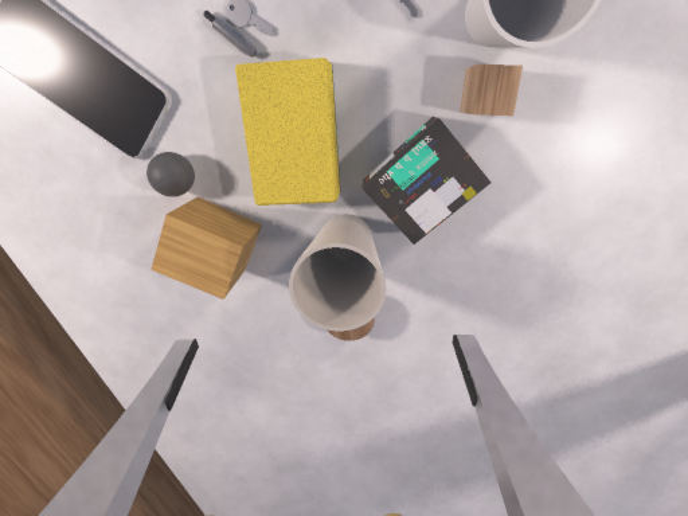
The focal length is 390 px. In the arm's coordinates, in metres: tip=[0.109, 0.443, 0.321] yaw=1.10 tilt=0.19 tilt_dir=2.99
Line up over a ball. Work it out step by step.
Ball: pixel (171, 174)
Spot straight below the gripper: (353, 193)
Offset right in the picture ≈ -0.154 m
Offset up in the picture ≈ 0.026 m
Picture right, in the arm's axes = (cos(yaw), sin(yaw)) = (cos(1.10), sin(1.10)) = (0.454, 0.891)
Picture up, in the arm's axes = (-sin(yaw), cos(yaw)) = (-0.891, 0.454)
Move = offset right × picture right + offset up × picture up = -0.154 × (0.454, 0.891) + 0.026 × (-0.891, 0.454) = (-0.093, -0.125) m
Goal = tip + move = (0.109, 0.443) + (-0.093, -0.125) = (0.016, 0.318) m
Length of the move = √((-0.093)² + (-0.125)²) = 0.156 m
Lined up to begin with (within 0.02 m)? 0.156 ≥ 0.02, so no
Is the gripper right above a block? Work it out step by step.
Block: pixel (204, 246)
Spot straight below the gripper: (353, 193)
Offset right in the picture ≈ -0.123 m
Offset up in the picture ≈ -0.030 m
Picture right, in the arm's axes = (cos(yaw), sin(yaw)) = (cos(1.10), sin(1.10)) = (0.454, 0.891)
Picture up, in the arm's axes = (-sin(yaw), cos(yaw)) = (-0.891, 0.454)
Move = offset right × picture right + offset up × picture up = -0.123 × (0.454, 0.891) + (-0.030) × (-0.891, 0.454) = (-0.029, -0.123) m
Goal = tip + move = (0.109, 0.443) + (-0.029, -0.123) = (0.080, 0.320) m
Length of the move = √((-0.029)² + (-0.123)²) = 0.126 m
Lined up (within 0.02 m)? 0.126 ≥ 0.02, so no
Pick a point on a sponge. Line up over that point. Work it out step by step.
Sponge: pixel (290, 131)
Spot straight below the gripper: (353, 193)
Offset right in the picture ≈ -0.048 m
Offset up in the picture ≈ 0.060 m
Picture right, in the arm's axes = (cos(yaw), sin(yaw)) = (cos(1.10), sin(1.10)) = (0.454, 0.891)
Picture up, in the arm's axes = (-sin(yaw), cos(yaw)) = (-0.891, 0.454)
Move = offset right × picture right + offset up × picture up = -0.048 × (0.454, 0.891) + 0.060 × (-0.891, 0.454) = (-0.075, -0.016) m
Goal = tip + move = (0.109, 0.443) + (-0.075, -0.016) = (0.034, 0.427) m
Length of the move = √((-0.075)² + (-0.016)²) = 0.077 m
Lined up to begin with (within 0.02 m)? 0.077 ≥ 0.02, so no
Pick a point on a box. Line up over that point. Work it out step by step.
Box: pixel (425, 180)
Spot straight below the gripper: (353, 193)
Offset right in the picture ≈ 0.061 m
Offset up in the picture ≈ 0.019 m
Picture right, in the arm's axes = (cos(yaw), sin(yaw)) = (cos(1.10), sin(1.10)) = (0.454, 0.891)
Picture up, in the arm's axes = (-sin(yaw), cos(yaw)) = (-0.891, 0.454)
Move = offset right × picture right + offset up × picture up = 0.061 × (0.454, 0.891) + 0.019 × (-0.891, 0.454) = (0.011, 0.063) m
Goal = tip + move = (0.109, 0.443) + (0.011, 0.063) = (0.120, 0.506) m
Length of the move = √(0.011² + 0.063²) = 0.064 m
Lined up to begin with (within 0.02 m)? 0.064 ≥ 0.02, so no
